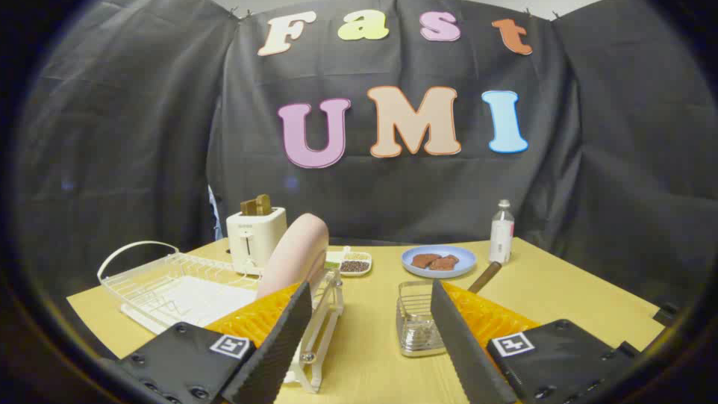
Estimate how far the spot at (216, 125) lies from the spot at (233, 169) in the physical scene. (in cm)

About 26.4 centimetres.

Can you tell me which is farther away, the spot at (375, 260) or the spot at (335, 98)?

The spot at (335, 98).

how far apart the spot at (375, 260) and the spot at (448, 163)
(in cm)

About 54.5 centimetres.

Which is the more distant of the spot at (342, 288) and the spot at (233, 169)?

The spot at (233, 169).

How far is the spot at (335, 98) away from the spot at (342, 288)? (in cm)

About 84.9 centimetres.

What's the depth to the spot at (448, 163)? (in cm)

About 94.6 centimetres.

depth of the spot at (216, 125)
(in cm)

About 93.5 centimetres.

Depth estimate for the spot at (386, 198), please. (in cm)

About 99.9 centimetres.

